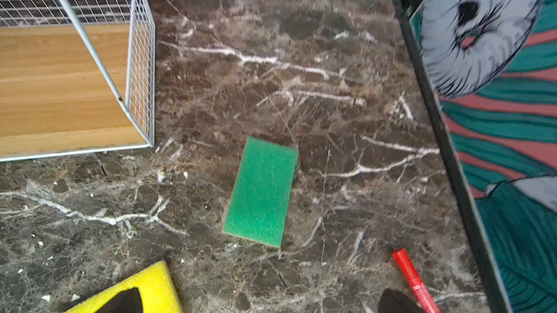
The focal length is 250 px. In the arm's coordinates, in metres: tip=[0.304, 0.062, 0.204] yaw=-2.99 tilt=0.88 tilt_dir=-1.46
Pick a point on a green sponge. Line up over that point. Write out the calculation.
Green sponge: pixel (261, 192)
Going straight down, the gripper lands at: (246, 288)
Error right in the picture: about 0.017 m
Error up in the picture: about 0.097 m
Picture right, in the arm's axes = (cos(yaw), sin(yaw)) = (cos(-2.99), sin(-2.99)) = (-0.989, -0.151)
Picture up, in the arm's axes = (-sin(yaw), cos(yaw)) = (0.151, -0.989)
Move = error right * picture right + error up * picture up = 0.017 * (-0.989, -0.151) + 0.097 * (0.151, -0.989) = (-0.002, -0.099) m
Target = tip + move = (0.304, 0.062) + (-0.002, -0.099) = (0.302, -0.037) m
Distance to move = sqrt((-0.002)^2 + (-0.099)^2) = 0.099 m
Lined up already (within 0.02 m)? 0.099 >= 0.02, so no
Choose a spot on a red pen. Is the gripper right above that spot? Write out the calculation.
Red pen: pixel (415, 285)
Going straight down, the gripper lands at: (246, 288)
Error right in the picture: about 0.193 m
Error up in the picture: about 0.002 m
Picture right, in the arm's axes = (cos(yaw), sin(yaw)) = (cos(-2.99), sin(-2.99)) = (-0.989, -0.151)
Picture up, in the arm's axes = (-sin(yaw), cos(yaw)) = (0.151, -0.989)
Move = error right * picture right + error up * picture up = 0.193 * (-0.989, -0.151) + 0.002 * (0.151, -0.989) = (-0.191, -0.031) m
Target = tip + move = (0.304, 0.062) + (-0.191, -0.031) = (0.113, 0.031) m
Distance to move = sqrt((-0.191)^2 + (-0.031)^2) = 0.193 m
Lined up (within 0.02 m)? 0.193 >= 0.02, so no
